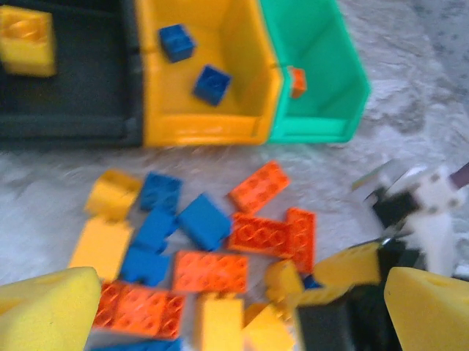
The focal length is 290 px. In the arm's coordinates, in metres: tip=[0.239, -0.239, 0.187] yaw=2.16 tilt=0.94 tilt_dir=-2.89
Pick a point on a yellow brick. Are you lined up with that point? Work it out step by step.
Yellow brick: pixel (103, 243)
Spot straight below the gripper: (161, 294)
Error right in the image: about -0.046 m
Error up in the image: about 0.033 m
Image right, in the arm's axes = (cos(yaw), sin(yaw)) = (cos(2.16), sin(2.16)) = (-0.556, 0.831)
Image up, in the arm's axes = (-sin(yaw), cos(yaw)) = (-0.831, -0.556)
Move = error right * image right + error up * image up = -0.046 * (-0.556, 0.831) + 0.033 * (-0.831, -0.556) = (-0.002, -0.057) m
Target = tip + move = (0.239, -0.239) + (-0.002, -0.057) = (0.237, -0.296) m
Distance to move = sqrt((-0.002)^2 + (-0.057)^2) = 0.057 m
Lined up (within 0.02 m)? 0.057 >= 0.02, so no
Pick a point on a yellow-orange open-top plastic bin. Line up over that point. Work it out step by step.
Yellow-orange open-top plastic bin: pixel (227, 29)
Spot straight below the gripper: (161, 294)
Error right in the image: about 0.042 m
Error up in the image: about 0.287 m
Image right, in the arm's axes = (cos(yaw), sin(yaw)) = (cos(2.16), sin(2.16)) = (-0.556, 0.831)
Image up, in the arm's axes = (-sin(yaw), cos(yaw)) = (-0.831, -0.556)
Move = error right * image right + error up * image up = 0.042 * (-0.556, 0.831) + 0.287 * (-0.831, -0.556) = (-0.262, -0.125) m
Target = tip + move = (0.239, -0.239) + (-0.262, -0.125) = (-0.023, -0.364) m
Distance to move = sqrt((-0.262)^2 + (-0.125)^2) = 0.290 m
Lined up before moving (within 0.02 m)? 0.290 >= 0.02, so no
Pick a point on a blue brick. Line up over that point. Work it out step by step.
Blue brick: pixel (212, 83)
Spot straight below the gripper: (161, 294)
Error right in the image: about 0.030 m
Error up in the image: about 0.210 m
Image right, in the arm's axes = (cos(yaw), sin(yaw)) = (cos(2.16), sin(2.16)) = (-0.556, 0.831)
Image up, in the arm's axes = (-sin(yaw), cos(yaw)) = (-0.831, -0.556)
Move = error right * image right + error up * image up = 0.030 * (-0.556, 0.831) + 0.210 * (-0.831, -0.556) = (-0.191, -0.092) m
Target = tip + move = (0.239, -0.239) + (-0.191, -0.092) = (0.048, -0.331) m
Distance to move = sqrt((-0.191)^2 + (-0.092)^2) = 0.212 m
Lined up before moving (within 0.02 m)? 0.212 >= 0.02, so no
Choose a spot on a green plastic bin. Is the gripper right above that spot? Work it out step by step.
Green plastic bin: pixel (311, 42)
Spot straight below the gripper: (161, 294)
Error right in the image: about 0.160 m
Error up in the image: about 0.315 m
Image right, in the arm's axes = (cos(yaw), sin(yaw)) = (cos(2.16), sin(2.16)) = (-0.556, 0.831)
Image up, in the arm's axes = (-sin(yaw), cos(yaw)) = (-0.831, -0.556)
Move = error right * image right + error up * image up = 0.160 * (-0.556, 0.831) + 0.315 * (-0.831, -0.556) = (-0.351, -0.042) m
Target = tip + move = (0.239, -0.239) + (-0.351, -0.042) = (-0.112, -0.281) m
Distance to move = sqrt((-0.351)^2 + (-0.042)^2) = 0.354 m
Lined up (within 0.02 m)? 0.354 >= 0.02, so no
